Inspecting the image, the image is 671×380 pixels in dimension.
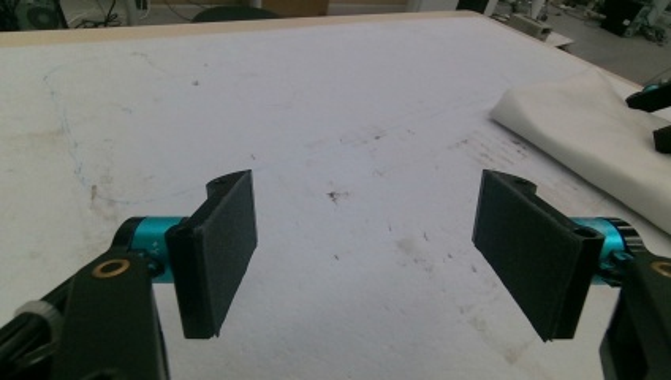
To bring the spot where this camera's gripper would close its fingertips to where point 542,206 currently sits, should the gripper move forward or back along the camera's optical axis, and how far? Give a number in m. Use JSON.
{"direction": "back", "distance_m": 0.030}

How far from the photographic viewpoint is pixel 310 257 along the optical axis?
171mm

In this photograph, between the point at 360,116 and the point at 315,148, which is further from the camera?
the point at 360,116

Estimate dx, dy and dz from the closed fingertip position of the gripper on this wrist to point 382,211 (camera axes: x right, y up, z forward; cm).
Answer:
(1.8, -0.7, 9.1)

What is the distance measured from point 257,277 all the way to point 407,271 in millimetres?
75

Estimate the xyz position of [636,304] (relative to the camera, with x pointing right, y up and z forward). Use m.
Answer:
(0.055, -0.021, 0.061)

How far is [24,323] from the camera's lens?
0.197 ft

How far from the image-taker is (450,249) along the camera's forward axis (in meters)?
0.191

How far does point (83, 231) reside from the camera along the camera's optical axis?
15.8 cm

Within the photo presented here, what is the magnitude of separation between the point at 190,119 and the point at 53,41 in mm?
159

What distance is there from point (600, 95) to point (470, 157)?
208 mm

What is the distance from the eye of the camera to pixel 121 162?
0.642 ft

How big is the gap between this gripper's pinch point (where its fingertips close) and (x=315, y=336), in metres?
0.065

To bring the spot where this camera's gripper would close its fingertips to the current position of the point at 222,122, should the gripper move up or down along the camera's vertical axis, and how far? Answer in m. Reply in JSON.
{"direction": "up", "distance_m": 0.053}

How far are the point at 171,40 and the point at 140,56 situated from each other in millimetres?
43

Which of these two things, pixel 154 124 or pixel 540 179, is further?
pixel 540 179

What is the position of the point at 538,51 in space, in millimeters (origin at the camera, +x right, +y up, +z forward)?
(319, 214, 529)

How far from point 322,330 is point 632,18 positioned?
5.083 metres

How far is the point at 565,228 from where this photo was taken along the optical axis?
0.073 m

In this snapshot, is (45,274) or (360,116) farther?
(360,116)

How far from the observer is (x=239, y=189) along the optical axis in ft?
0.304

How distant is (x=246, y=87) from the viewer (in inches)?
11.06

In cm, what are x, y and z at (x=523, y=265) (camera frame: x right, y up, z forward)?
(4.7, -1.9, 8.5)

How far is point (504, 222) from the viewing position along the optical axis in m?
0.093

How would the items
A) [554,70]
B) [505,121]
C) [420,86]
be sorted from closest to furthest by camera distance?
[505,121] → [420,86] → [554,70]

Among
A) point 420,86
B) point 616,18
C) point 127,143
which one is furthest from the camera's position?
point 616,18

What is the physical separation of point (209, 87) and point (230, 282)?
0.225m
